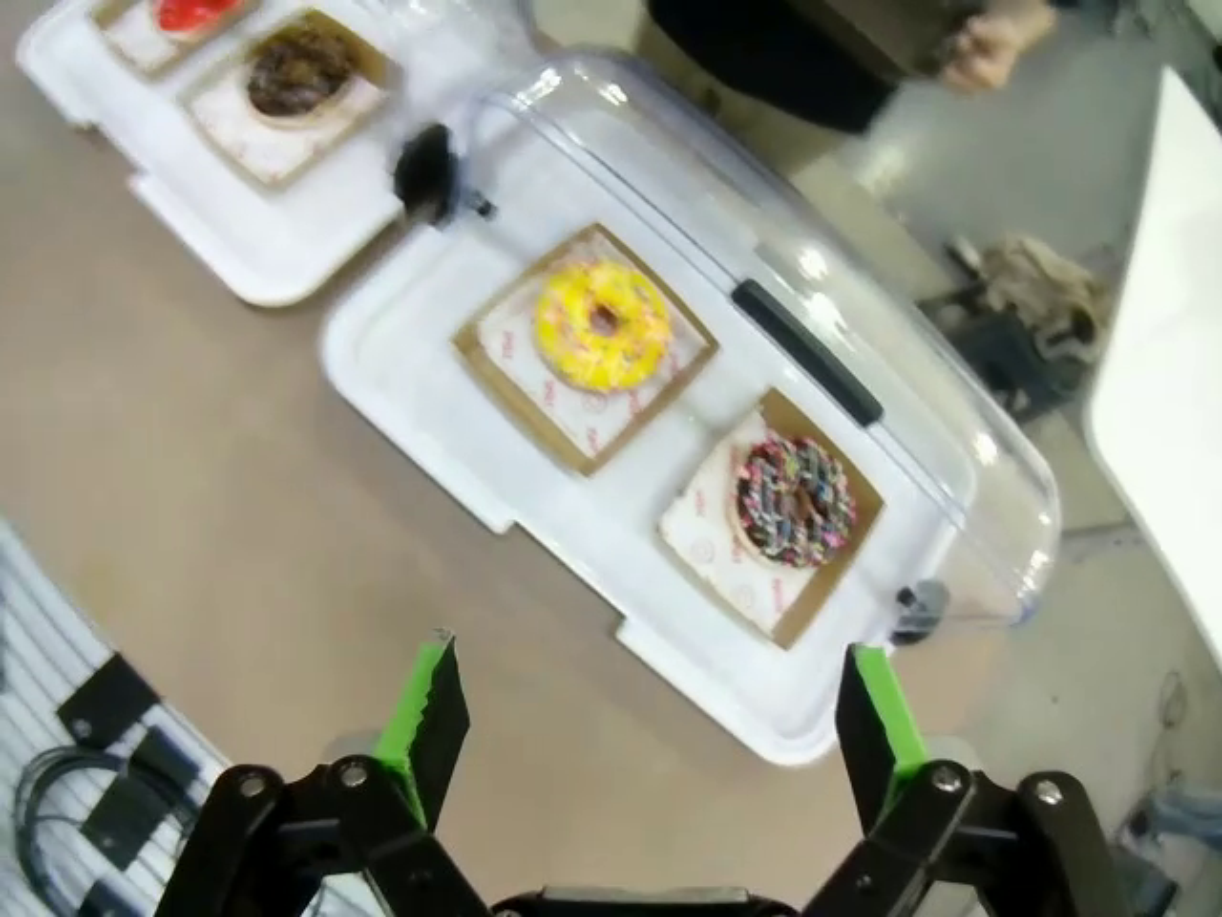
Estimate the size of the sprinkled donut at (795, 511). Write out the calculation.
Physical size ~ 9.0 cm
Edge pixels: (785, 563), (804, 439)
Size in pixels = sqrt((804 - 785)**2 + (563 - 439)**2) = 125 px
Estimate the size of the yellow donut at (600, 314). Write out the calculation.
Physical size ~ 9.1 cm
Edge pixels: (535, 325), (669, 325)
Size in pixels = 669 - 535 = 134 px
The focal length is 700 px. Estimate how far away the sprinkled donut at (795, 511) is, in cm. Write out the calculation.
Distance = focal length * physical size / size in pixels = 700 * 9.0 / 125 = 50.4 cm
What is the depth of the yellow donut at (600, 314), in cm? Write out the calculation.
Distance = focal length * physical size / size in pixels = 700 * 9.1 / 134 = 47.5 cm
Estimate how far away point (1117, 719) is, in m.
1.709
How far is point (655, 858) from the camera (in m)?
0.450
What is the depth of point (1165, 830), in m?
1.450
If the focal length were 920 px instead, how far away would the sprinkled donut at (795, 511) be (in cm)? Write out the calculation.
Distance = focal length * physical size / size in pixels = 920 * 9.0 / 125 = 66.2 cm
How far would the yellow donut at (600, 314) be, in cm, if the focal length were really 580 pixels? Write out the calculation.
Distance = focal length * physical size / size in pixels = 580 * 9.1 / 134 = 39.4 cm
